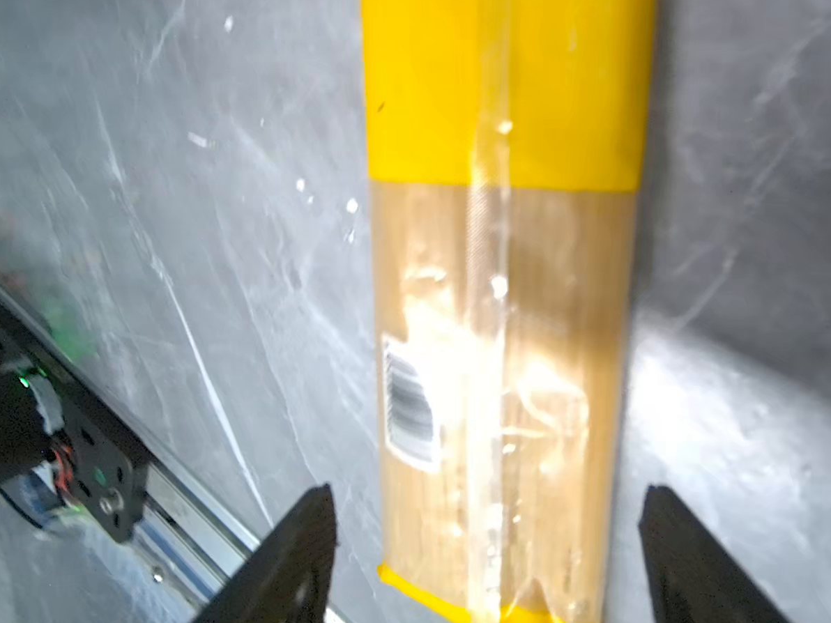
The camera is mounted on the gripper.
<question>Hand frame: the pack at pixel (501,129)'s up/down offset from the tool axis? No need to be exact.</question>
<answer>Target offset 56mm up.</answer>
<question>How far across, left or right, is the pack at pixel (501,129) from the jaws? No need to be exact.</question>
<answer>It comes to 6mm to the right.</answer>
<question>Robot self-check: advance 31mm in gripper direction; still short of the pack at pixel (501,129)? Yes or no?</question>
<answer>Yes</answer>
